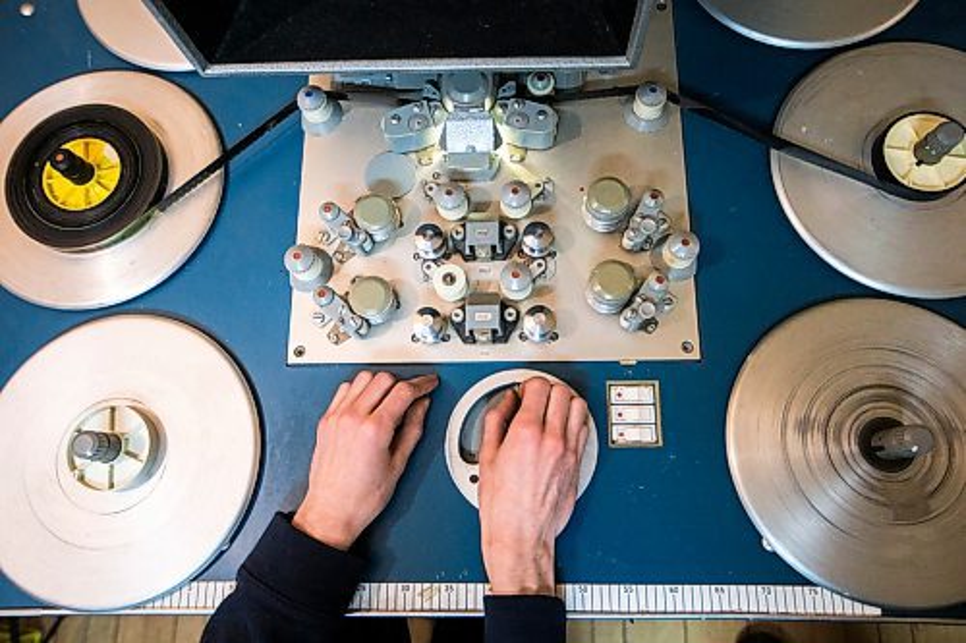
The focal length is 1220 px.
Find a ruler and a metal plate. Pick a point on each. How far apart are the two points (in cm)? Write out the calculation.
Ruler: pixel (576, 599), depth ≈ 114.3 cm
Metal plate: pixel (576, 242), depth ≈ 123.0 cm
Gap across the image ≈ 34.1 cm
Depth gap = 123.0 − 114.3 = 8.7 cm
Straight-line distance = √(gap across the image² + depth gap²) = √(34.1² + 8.7²) = 35.2 cm
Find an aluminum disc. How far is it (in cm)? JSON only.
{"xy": [474, 418], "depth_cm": 120.2}
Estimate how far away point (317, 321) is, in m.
1.227
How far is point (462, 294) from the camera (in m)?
1.213
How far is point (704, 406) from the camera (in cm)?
118.3
